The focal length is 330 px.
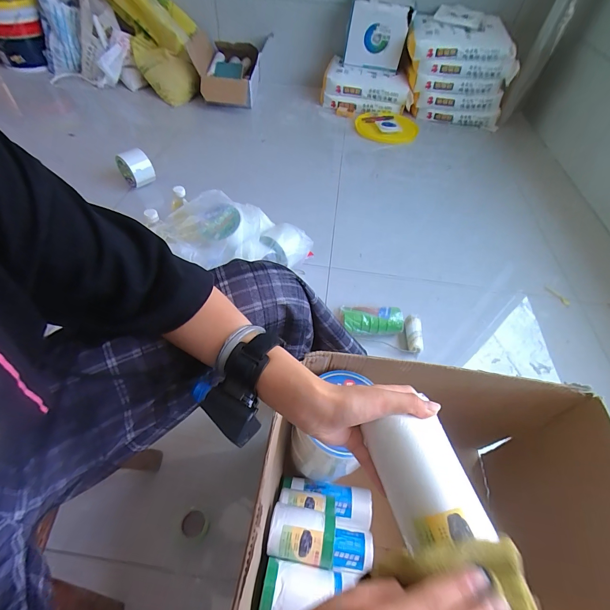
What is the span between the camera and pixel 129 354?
367mm

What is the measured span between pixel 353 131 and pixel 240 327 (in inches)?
72.39

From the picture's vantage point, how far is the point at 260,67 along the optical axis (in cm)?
205.7

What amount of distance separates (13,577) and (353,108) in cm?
212.4

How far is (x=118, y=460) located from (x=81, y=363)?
0.133 metres

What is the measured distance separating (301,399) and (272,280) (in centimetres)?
15.7

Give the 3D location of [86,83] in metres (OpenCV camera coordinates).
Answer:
(-1.327, -1.345, 1.985)

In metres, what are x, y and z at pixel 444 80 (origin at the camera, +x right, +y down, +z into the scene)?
(0.840, -1.356, 1.974)

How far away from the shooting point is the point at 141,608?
555 millimetres

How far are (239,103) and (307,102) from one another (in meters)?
0.559

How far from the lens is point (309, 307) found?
45.6 cm

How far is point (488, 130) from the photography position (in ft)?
6.655

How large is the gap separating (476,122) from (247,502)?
7.873 feet

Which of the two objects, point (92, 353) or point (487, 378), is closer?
point (92, 353)

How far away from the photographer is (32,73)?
2015mm

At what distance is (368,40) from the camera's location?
2025 millimetres

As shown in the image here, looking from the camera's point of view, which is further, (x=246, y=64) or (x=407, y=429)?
(x=246, y=64)

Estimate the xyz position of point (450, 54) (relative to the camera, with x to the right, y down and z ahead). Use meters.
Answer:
(0.868, -1.497, 1.953)

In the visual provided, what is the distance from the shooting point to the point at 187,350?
33.5 cm

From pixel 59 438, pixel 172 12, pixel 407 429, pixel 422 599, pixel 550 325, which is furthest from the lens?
pixel 172 12

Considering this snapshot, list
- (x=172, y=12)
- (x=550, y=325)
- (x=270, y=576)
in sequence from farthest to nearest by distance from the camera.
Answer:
(x=172, y=12)
(x=550, y=325)
(x=270, y=576)

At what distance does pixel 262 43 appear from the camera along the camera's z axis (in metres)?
1.956

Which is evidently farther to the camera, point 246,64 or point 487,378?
point 246,64
